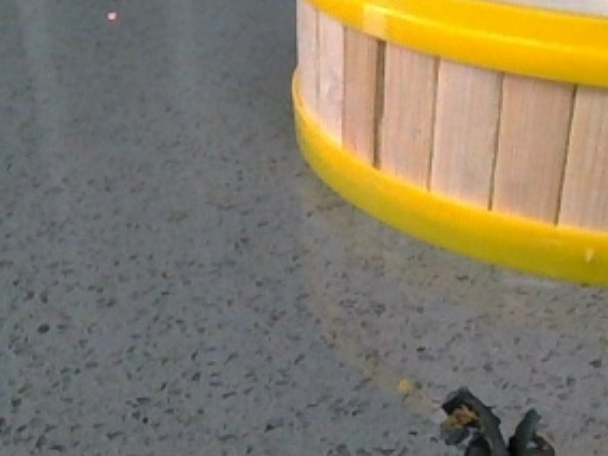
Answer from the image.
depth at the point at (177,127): 12.2 inches
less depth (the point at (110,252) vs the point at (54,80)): the point at (110,252)
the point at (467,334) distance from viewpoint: 7.8 inches
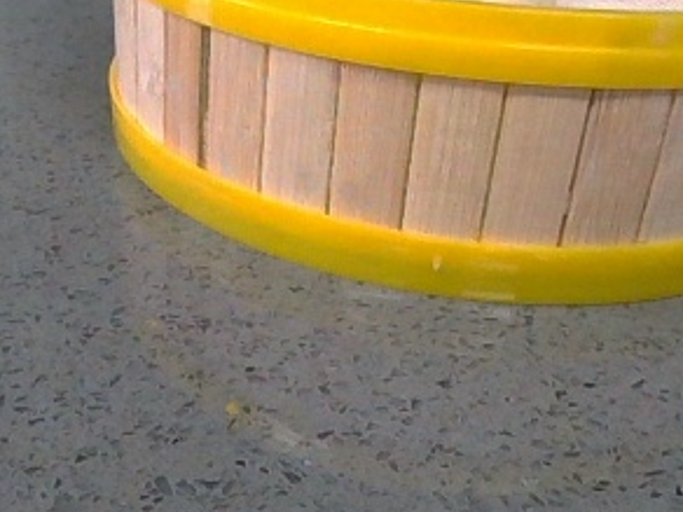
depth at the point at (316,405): 7.2 inches
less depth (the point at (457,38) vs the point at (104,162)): the point at (457,38)
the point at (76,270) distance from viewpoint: 8.6 inches
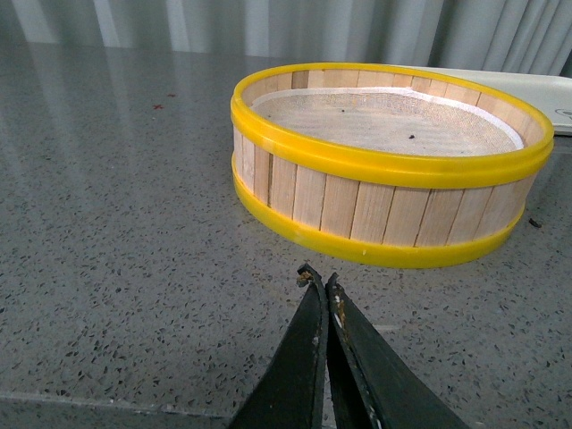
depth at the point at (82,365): 5.7 inches
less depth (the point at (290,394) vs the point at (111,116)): the point at (290,394)
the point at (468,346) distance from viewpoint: 6.4 inches
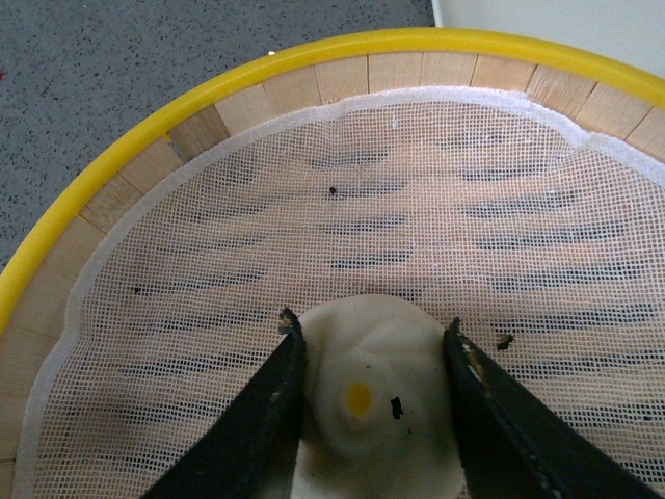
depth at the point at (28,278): 4.4 inches
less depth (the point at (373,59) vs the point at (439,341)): the point at (439,341)
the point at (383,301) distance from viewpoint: 3.9 inches
